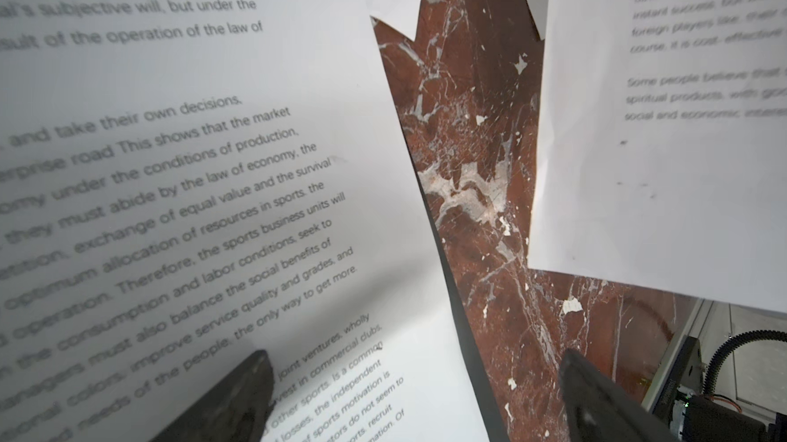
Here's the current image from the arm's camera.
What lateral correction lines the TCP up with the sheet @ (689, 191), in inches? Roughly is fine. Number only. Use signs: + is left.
-4
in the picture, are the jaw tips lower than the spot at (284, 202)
yes
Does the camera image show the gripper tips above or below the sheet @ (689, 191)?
below
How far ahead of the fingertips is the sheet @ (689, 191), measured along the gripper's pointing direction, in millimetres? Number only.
38
